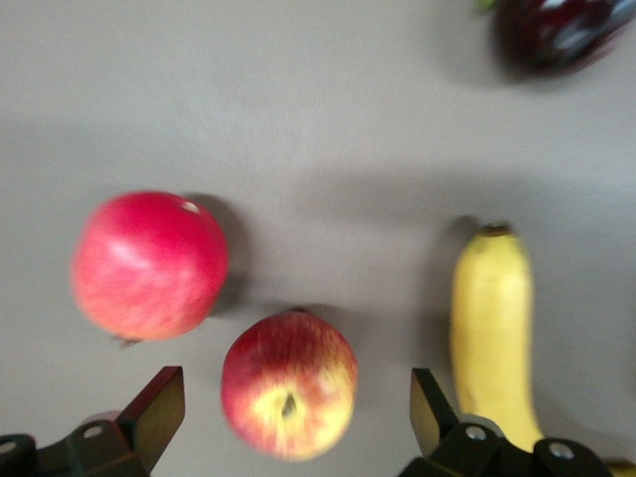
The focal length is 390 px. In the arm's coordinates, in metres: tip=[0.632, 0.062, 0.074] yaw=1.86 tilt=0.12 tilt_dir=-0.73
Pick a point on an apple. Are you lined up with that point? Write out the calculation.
Apple: at (289, 384)
Going straight down, the gripper lands at: (302, 370)
Error right in the picture ≈ -0.006 m
Error up in the picture ≈ -0.007 m
Picture right, in the arm's axes = (cos(yaw), sin(yaw)) = (cos(1.86), sin(1.86)) = (-0.285, 0.958)
Picture up, in the arm's axes = (-sin(yaw), cos(yaw)) = (-0.958, -0.285)
Move = error right × picture right + error up × picture up = -0.006 × (-0.285, 0.958) + (-0.007) × (-0.958, -0.285) = (0.008, -0.004) m
Target = tip + move = (0.632, 0.062) + (0.008, -0.004) = (0.640, 0.058) m
Distance to move = √(0.008² + (-0.004)²) = 0.009 m
Lined up (within 0.02 m)? 0.009 < 0.02, so yes
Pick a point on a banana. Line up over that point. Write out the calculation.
Banana: at (492, 339)
Going straight down, the gripper lands at: (302, 370)
Error right in the picture ≈ 0.095 m
Error up in the picture ≈ 0.006 m
Picture right, in the arm's axes = (cos(yaw), sin(yaw)) = (cos(1.86), sin(1.86)) = (-0.285, 0.958)
Picture up, in the arm's axes = (-sin(yaw), cos(yaw)) = (-0.958, -0.285)
Move = error right × picture right + error up × picture up = 0.095 × (-0.285, 0.958) + 0.006 × (-0.958, -0.285) = (-0.033, 0.089) m
Target = tip + move = (0.632, 0.062) + (-0.033, 0.089) = (0.599, 0.151) m
Distance to move = √((-0.033)² + 0.089²) = 0.095 m
Already lined up (within 0.02 m)? 0.095 ≥ 0.02, so no
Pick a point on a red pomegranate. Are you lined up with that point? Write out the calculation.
Red pomegranate: at (150, 262)
Going straight down, the gripper lands at: (302, 370)
Error right in the picture ≈ -0.067 m
Error up in the picture ≈ 0.052 m
Picture right, in the arm's axes = (cos(yaw), sin(yaw)) = (cos(1.86), sin(1.86)) = (-0.285, 0.958)
Picture up, in the arm's axes = (-sin(yaw), cos(yaw)) = (-0.958, -0.285)
Move = error right × picture right + error up × picture up = -0.067 × (-0.285, 0.958) + 0.052 × (-0.958, -0.285) = (-0.031, -0.079) m
Target = tip + move = (0.632, 0.062) + (-0.031, -0.079) = (0.601, -0.017) m
Distance to move = √((-0.031)² + (-0.079)²) = 0.085 m
Lined up (within 0.02 m)? 0.085 ≥ 0.02, so no
